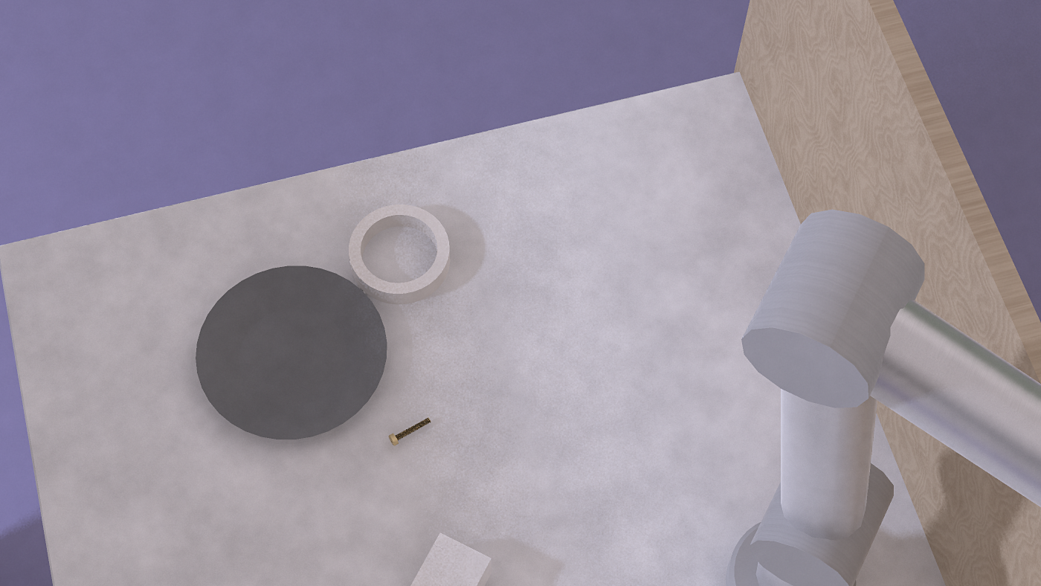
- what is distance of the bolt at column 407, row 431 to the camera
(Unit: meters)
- Approximately 1.62 meters.
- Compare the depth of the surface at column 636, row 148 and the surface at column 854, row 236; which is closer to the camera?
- Should be the surface at column 854, row 236.
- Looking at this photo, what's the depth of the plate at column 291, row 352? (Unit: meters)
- 1.66 meters, roughly.
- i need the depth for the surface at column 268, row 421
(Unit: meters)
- 1.62 meters, roughly.
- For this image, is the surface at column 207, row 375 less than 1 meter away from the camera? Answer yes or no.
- No.
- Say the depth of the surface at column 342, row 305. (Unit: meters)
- That's 1.67 meters.
